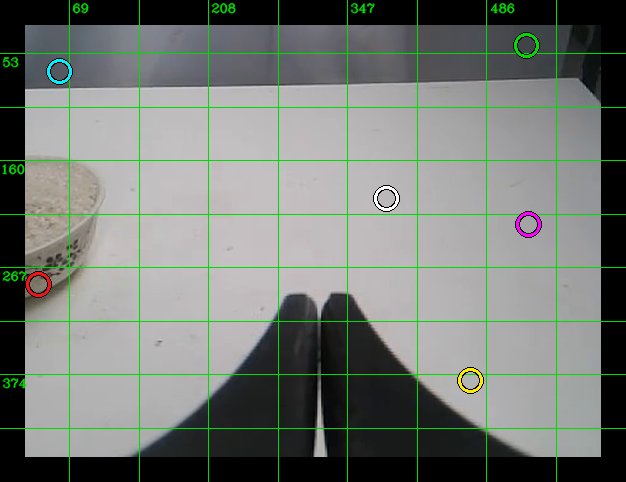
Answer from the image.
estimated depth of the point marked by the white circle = 49.1 centimeters
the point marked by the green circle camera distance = 80.4 centimeters
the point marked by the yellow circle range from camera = 34.3 centimeters
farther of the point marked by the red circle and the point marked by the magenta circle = The point marked by the magenta circle
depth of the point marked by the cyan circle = 88.8 centimeters
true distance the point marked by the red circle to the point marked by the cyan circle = 61.7 centimeters
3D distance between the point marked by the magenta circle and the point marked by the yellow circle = 16.5 centimeters
